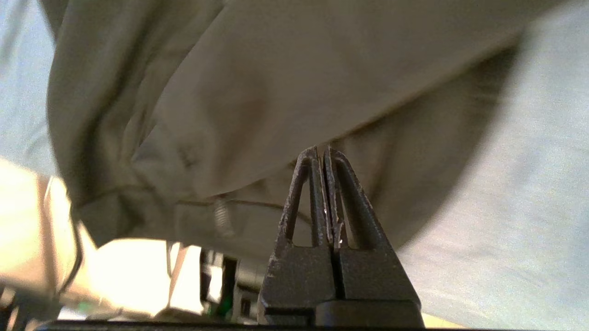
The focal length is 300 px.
Question: Find the depth of the spot at column 189, row 232. Tell me briefly.
Answer: The spot at column 189, row 232 sits about 350 millimeters away.

Question: Which one is more in the foreground, the spot at column 538, row 200 or the spot at column 418, row 258? Tell me briefly.
Answer: The spot at column 538, row 200 sits closer.

Question: Who's farther from the camera here, the spot at column 206, row 99 or the spot at column 88, row 258? Tell me briefly.
Answer: The spot at column 88, row 258, it's more distant.

Question: Which is nearer to us in this shot, the spot at column 72, row 191 or the spot at column 573, row 205? Tell me briefly.
Answer: It looks like the spot at column 573, row 205 is nearer.

Question: How far is the spot at column 206, row 99 away from the spot at column 88, row 258? Tell me briefly.
Answer: My estimate is 1506 millimeters.

Question: How far does the spot at column 72, row 191 sit from the spot at column 189, row 232? Tell me briefly.
Answer: roughly 149 millimeters

